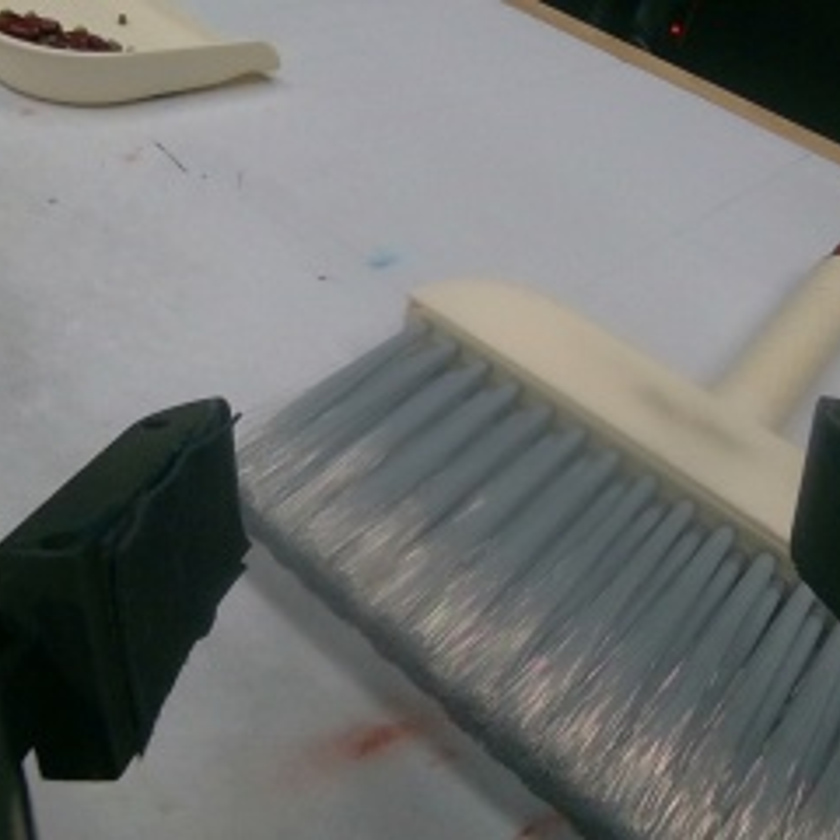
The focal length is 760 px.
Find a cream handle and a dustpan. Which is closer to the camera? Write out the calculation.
Cream handle: pixel (785, 358), depth ≈ 21.4 cm
Dustpan: pixel (176, 57), depth ≈ 28.1 cm
Comparison: 21.4 < 28.1
Closer to the camera: cream handle
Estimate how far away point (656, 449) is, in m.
0.17
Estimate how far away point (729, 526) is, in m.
0.16
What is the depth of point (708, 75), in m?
1.80
